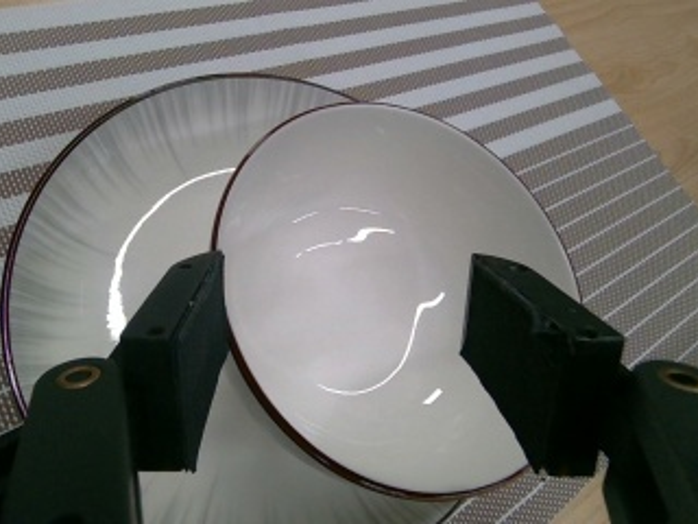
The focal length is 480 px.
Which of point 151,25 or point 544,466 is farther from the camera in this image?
point 151,25

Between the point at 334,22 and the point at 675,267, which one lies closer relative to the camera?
the point at 334,22

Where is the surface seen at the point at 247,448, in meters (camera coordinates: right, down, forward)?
(-0.035, 0.065, 0.162)

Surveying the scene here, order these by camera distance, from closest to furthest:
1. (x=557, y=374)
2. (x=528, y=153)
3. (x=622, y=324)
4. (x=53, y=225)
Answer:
(x=557, y=374)
(x=53, y=225)
(x=622, y=324)
(x=528, y=153)

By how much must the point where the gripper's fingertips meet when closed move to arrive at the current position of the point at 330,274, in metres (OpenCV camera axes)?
(-0.007, -0.003, 0.072)

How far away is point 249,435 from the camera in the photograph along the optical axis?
0.536 ft

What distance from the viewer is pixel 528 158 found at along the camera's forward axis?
0.933 feet

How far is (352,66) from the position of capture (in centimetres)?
26.0

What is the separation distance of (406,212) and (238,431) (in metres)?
0.101

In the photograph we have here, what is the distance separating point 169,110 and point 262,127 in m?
0.041

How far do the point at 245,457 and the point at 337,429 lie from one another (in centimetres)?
3.3

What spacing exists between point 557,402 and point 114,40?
0.231m

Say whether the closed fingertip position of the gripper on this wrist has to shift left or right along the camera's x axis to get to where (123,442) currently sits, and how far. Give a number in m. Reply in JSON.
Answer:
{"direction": "left", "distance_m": 0.026}

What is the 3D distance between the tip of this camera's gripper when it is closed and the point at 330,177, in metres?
0.066

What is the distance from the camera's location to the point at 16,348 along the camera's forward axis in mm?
125

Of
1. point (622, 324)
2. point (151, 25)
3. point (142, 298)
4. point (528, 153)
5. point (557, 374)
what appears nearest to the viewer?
point (557, 374)

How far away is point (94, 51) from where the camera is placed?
204 mm

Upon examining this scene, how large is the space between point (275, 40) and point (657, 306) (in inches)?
9.96

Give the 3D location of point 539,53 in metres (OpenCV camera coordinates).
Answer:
(0.127, -0.140, 0.329)

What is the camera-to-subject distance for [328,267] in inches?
7.31

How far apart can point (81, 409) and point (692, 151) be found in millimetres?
413

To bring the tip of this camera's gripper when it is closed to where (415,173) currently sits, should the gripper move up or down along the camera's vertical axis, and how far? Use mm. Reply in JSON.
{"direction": "up", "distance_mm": 39}

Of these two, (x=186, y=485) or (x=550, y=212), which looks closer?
(x=186, y=485)

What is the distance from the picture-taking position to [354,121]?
15.4cm

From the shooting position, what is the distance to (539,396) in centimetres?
8.0

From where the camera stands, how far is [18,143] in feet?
0.576

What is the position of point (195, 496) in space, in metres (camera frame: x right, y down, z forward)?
(-0.050, 0.076, 0.149)
